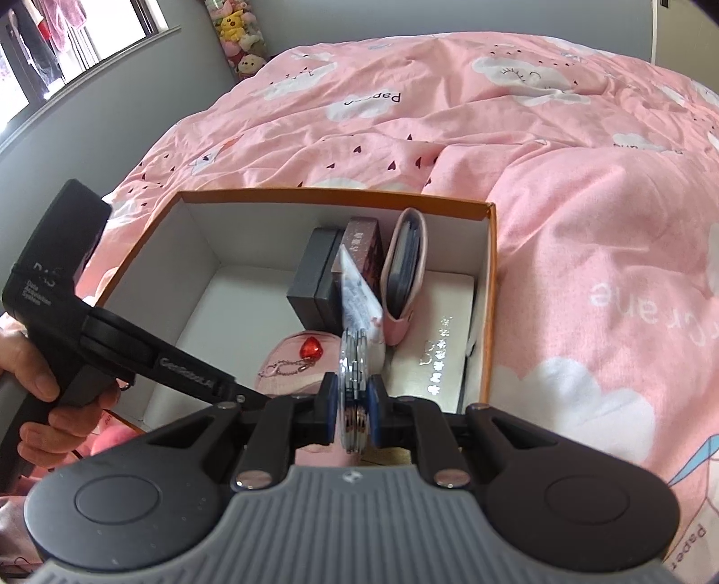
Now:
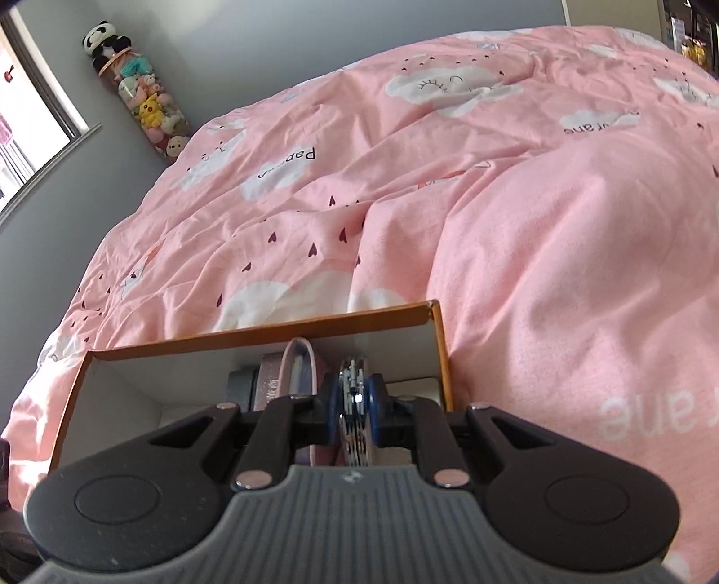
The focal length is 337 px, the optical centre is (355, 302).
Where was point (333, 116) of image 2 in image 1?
[422, 72]
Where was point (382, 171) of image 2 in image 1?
[457, 127]
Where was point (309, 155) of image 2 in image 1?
[394, 98]
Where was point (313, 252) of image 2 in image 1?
[392, 167]
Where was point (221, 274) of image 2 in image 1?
[305, 166]
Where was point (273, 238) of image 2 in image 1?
[358, 150]
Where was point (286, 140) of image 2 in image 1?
[375, 81]
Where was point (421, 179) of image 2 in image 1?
[489, 141]
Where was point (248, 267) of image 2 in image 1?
[332, 166]
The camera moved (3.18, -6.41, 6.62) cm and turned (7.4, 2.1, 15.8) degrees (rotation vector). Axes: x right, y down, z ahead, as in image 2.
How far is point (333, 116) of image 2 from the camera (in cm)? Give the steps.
Same point in image 1: (422, 72)
Lens distortion: too large to triangulate
Depth by eye ≈ 51.9 cm
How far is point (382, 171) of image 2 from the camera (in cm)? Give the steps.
Same point in image 1: (457, 127)
Lens distortion: too large to triangulate
Depth by eye ≈ 39.5 cm
